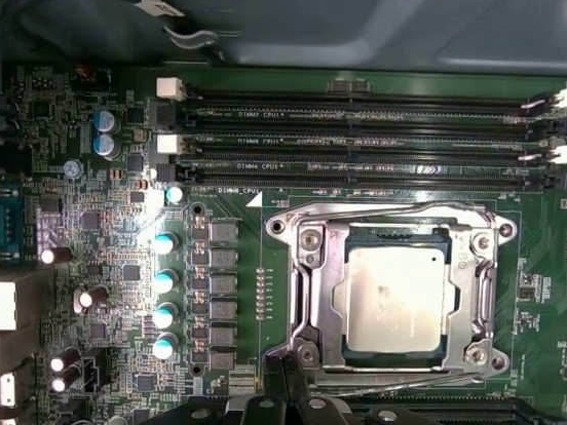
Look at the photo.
### Find the cpu. Give the pixel, then the depth in cm. Answer "none" if you can't see it.
395,295, 16 cm

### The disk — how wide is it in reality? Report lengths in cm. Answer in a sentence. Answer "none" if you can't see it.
none

